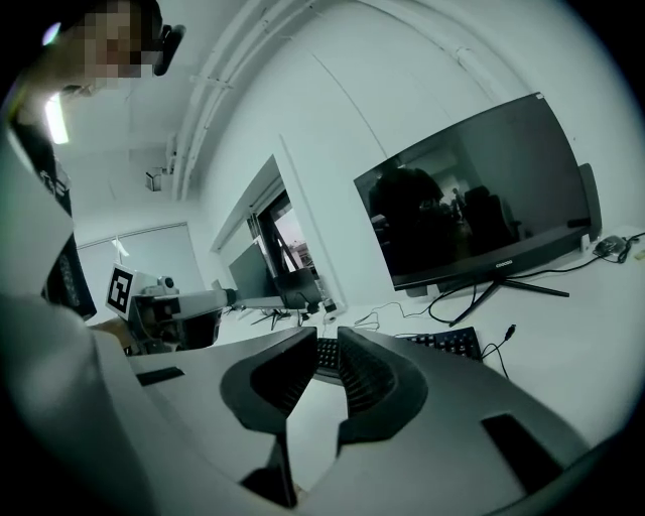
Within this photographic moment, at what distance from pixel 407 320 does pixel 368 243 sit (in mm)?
378

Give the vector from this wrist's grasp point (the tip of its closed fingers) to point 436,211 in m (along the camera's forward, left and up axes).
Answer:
(0.220, -0.293, 0.159)

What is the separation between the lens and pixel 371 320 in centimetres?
52.1

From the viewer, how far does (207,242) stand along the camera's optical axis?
231.0 centimetres

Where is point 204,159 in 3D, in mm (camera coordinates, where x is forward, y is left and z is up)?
(1861, 1920, 1507)

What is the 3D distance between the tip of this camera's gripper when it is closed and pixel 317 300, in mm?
737

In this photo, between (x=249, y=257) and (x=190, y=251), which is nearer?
(x=249, y=257)

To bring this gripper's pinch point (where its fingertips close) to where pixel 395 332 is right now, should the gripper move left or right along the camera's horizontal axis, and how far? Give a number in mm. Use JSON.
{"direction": "right", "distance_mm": 223}

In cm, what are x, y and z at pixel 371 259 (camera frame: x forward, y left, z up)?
(69.9, -22.6, -3.0)

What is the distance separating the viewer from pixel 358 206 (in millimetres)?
681

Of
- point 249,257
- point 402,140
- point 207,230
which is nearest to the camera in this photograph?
point 402,140

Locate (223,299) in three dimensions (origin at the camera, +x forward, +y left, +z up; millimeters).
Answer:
(174, 130, -61)

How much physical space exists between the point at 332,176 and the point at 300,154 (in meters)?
0.271

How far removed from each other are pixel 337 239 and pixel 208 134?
2.340 meters

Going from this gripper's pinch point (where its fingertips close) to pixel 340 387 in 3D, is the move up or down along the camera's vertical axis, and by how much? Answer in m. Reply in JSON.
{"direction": "down", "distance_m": 0.244}

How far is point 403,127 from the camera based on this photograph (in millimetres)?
482

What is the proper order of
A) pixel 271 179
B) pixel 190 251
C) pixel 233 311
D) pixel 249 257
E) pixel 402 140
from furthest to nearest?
pixel 190 251, pixel 233 311, pixel 271 179, pixel 249 257, pixel 402 140

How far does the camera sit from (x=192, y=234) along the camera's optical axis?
7.107 feet

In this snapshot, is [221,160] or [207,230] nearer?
[221,160]

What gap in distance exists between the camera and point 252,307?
1048 millimetres

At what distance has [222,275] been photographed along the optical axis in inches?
93.05

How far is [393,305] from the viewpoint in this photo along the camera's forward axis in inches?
21.73

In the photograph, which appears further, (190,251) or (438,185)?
(190,251)

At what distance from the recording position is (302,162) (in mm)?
805

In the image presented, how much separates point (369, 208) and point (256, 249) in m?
0.577

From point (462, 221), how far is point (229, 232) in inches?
90.71

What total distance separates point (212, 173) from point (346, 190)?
2.077 meters
